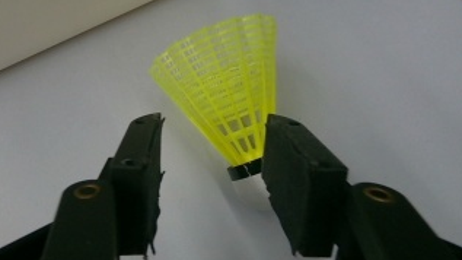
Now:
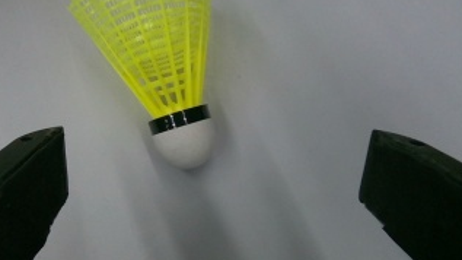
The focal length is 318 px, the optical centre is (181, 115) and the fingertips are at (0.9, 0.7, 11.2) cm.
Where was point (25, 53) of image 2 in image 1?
[96, 109]
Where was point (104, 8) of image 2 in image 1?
[191, 70]
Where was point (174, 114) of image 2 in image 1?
[252, 162]
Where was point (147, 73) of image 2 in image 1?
[230, 124]
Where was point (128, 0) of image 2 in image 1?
[214, 62]
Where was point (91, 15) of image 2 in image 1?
[176, 76]
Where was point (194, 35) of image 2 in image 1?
[269, 88]
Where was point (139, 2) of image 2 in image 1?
[223, 63]
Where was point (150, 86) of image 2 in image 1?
[233, 136]
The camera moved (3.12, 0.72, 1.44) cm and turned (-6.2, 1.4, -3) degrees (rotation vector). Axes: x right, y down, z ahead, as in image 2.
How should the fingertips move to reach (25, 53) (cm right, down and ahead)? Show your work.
Same point in image 1: (96, 109)
Lens distortion: small
With the camera's turn undone = (96, 109) rotated by (6.2, -1.4, 3) degrees = (88, 69)
Parallax in x = 88 - 25 = 63 px
Pixels from centre = 88 - 181 = -93 px
Depth = (focal length * move right - pixels from centre * move ahead) / parallax = (318 * 3.12 - (-93) * 1.44) / 63 = (992.16 - (-133.92)) / 63 = 1126.08 / 63 = 17.9 cm
Right of the camera = (x - centre x) * depth / focal length = (25 - 181) * 17.9 / 318 = -8.8 cm
Down from the camera = (y - centre y) * depth / focal length = (53 - 115) * 17.9 / 318 = -3.5 cm
Offset = (right, down, depth) - fingertips = (-8.8, -3.5, 17.9) - (0.9, 0.7, 11.2) = (-9.7, -4.2, 6.7) cm
Would closing now pinch that exact spot? no
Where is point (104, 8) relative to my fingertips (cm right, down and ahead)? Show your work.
Same point in image 1: (191, 70)
Lens distortion: small
With the camera's turn undone = (191, 70) rotated by (6.2, -1.4, 3) degrees = (187, 35)
Parallax in x = 187 - 104 = 83 px
Pixels from centre = 187 - 181 = 6 px
Depth = (focal length * move right - pixels from centre * move ahead) / parallax = (318 * 3.12 - 6 * 1.44) / 83 = (992.16 - 8.64) / 83 = 983.52 / 83 = 11.8 cm
Right of the camera = (x - centre x) * depth / focal length = (104 - 181) * 11.8 / 318 = -2.9 cm
Down from the camera = (y - centre y) * depth / focal length = (8 - 115) * 11.8 / 318 = -4.0 cm
Offset = (right, down, depth) - fingertips = (-2.9, -4.0, 11.8) - (0.9, 0.7, 11.2) = (-3.8, -4.7, 0.6) cm
Would closing now pinch that exact spot? no
